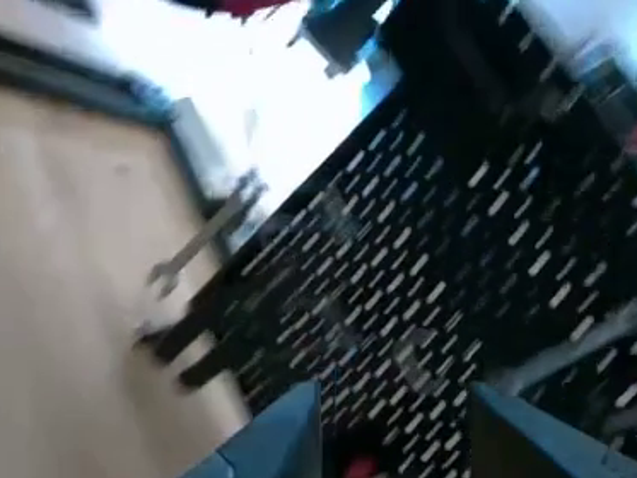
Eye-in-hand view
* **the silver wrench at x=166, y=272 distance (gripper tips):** 42.8 centimetres
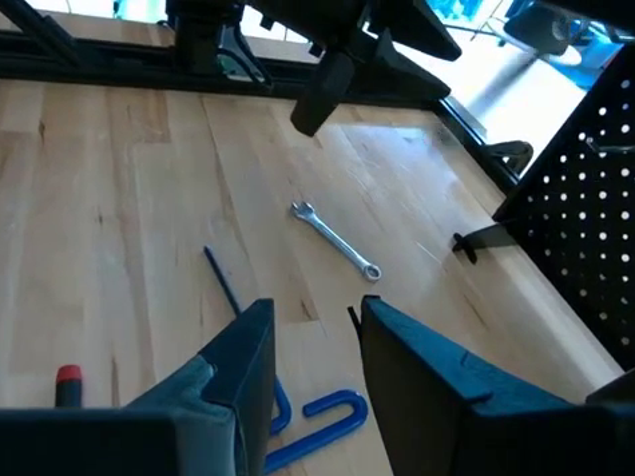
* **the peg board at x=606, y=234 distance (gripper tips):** 38.1 centimetres
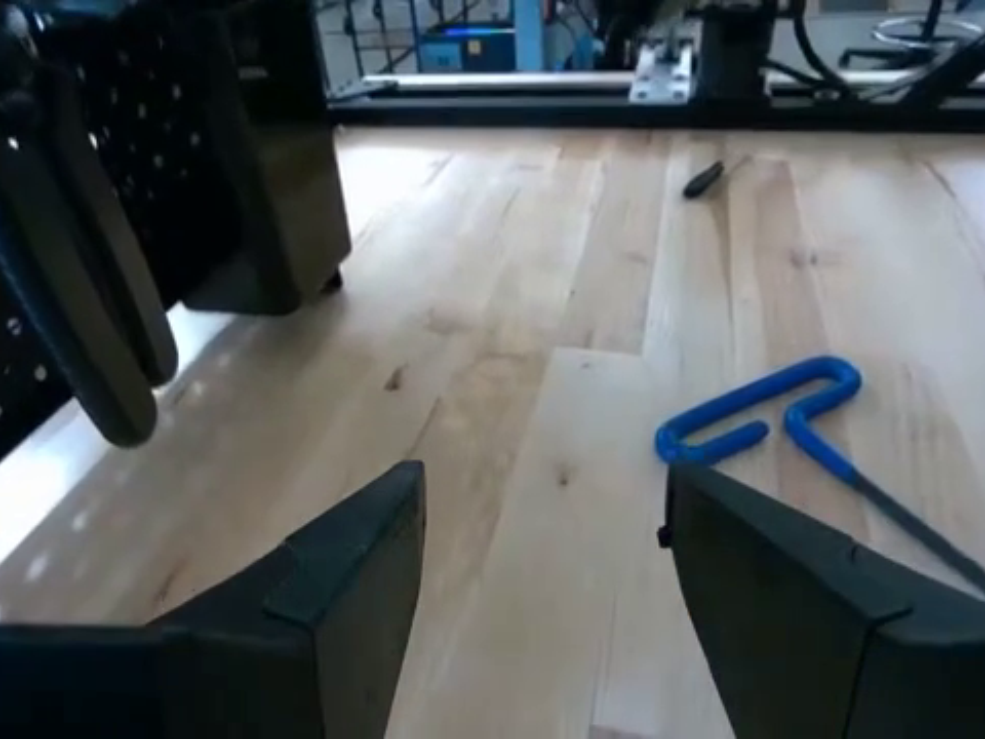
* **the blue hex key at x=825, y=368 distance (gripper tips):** 23.5 centimetres
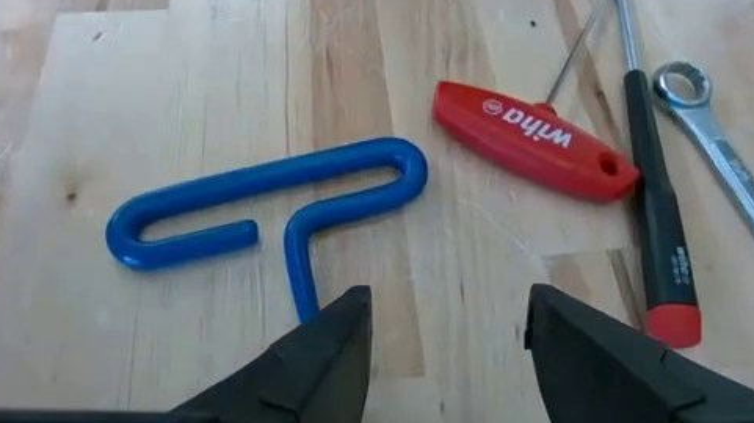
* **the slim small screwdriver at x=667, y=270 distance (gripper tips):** 8.0 centimetres
